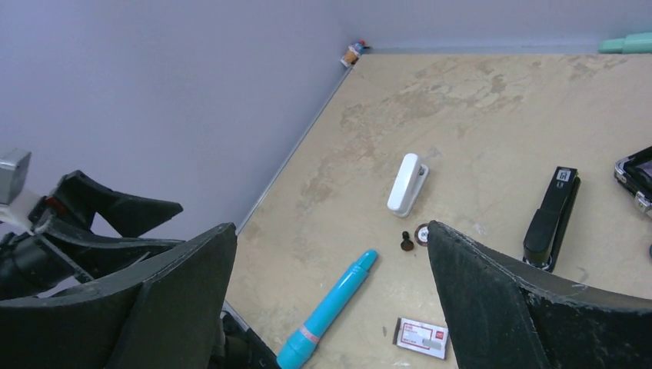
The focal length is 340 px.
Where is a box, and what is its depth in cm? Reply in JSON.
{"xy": [422, 337], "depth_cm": 45.9}
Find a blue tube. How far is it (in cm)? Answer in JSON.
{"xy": [300, 346], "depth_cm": 52.0}
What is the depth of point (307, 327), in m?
0.529
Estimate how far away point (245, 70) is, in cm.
76.5
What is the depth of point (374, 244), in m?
0.588
